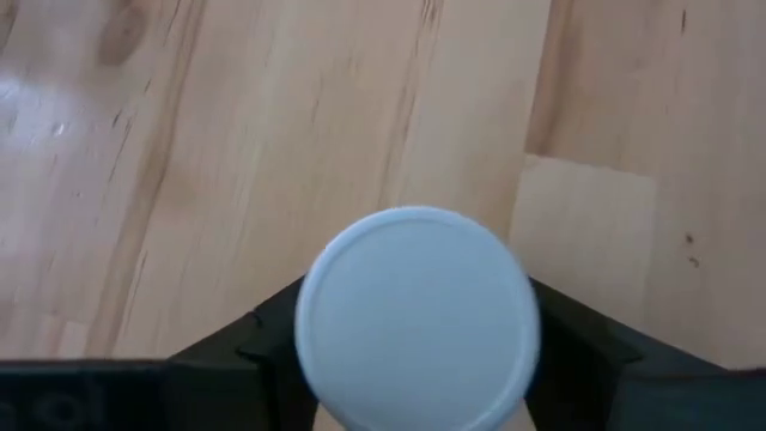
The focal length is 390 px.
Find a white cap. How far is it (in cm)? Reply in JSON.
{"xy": [419, 319], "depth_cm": 6.6}
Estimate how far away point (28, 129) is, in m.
0.145
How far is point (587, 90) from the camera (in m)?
0.131
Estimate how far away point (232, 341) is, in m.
0.063
